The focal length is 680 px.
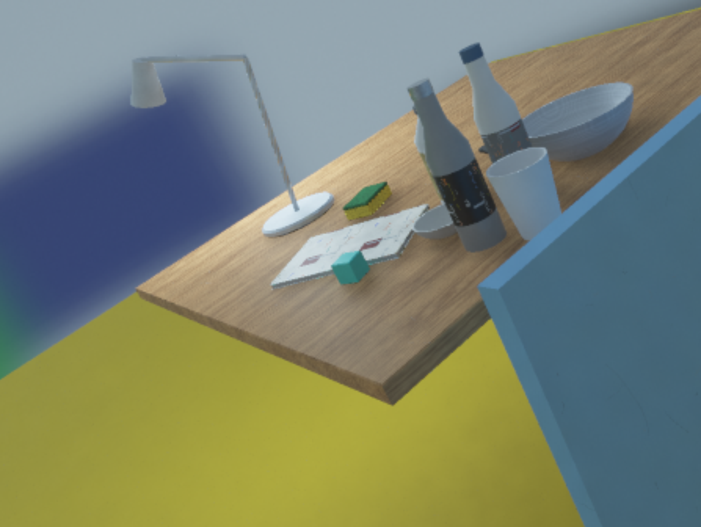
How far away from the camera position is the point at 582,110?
110.0 cm

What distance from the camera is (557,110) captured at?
3.653ft

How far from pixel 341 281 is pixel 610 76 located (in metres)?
0.740

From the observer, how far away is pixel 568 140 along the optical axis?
0.969 meters

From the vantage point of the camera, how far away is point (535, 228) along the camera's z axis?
0.842 m

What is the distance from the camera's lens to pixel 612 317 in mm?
501

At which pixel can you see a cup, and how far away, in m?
[526,190], 0.816 m

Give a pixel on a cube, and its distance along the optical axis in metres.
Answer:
[350,267], 0.981 metres

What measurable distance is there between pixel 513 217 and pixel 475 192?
5.7 centimetres

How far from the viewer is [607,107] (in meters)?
1.070

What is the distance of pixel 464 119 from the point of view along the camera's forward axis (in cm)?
155.7

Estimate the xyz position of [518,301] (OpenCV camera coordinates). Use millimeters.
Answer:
(111, 25, 448)

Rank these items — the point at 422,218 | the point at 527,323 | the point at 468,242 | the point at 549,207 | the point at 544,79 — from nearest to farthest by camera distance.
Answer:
the point at 527,323 < the point at 549,207 < the point at 468,242 < the point at 422,218 < the point at 544,79

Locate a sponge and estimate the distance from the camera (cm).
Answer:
(367, 201), 123.6 cm

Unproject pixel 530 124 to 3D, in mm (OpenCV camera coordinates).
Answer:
(296, -227, 1105)

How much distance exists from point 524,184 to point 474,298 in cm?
15.1

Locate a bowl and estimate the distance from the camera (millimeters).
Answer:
(577, 112), 1104 millimeters

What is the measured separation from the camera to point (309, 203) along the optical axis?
1.452 meters

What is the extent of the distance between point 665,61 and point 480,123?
55.1 centimetres

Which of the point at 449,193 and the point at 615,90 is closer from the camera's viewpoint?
the point at 449,193
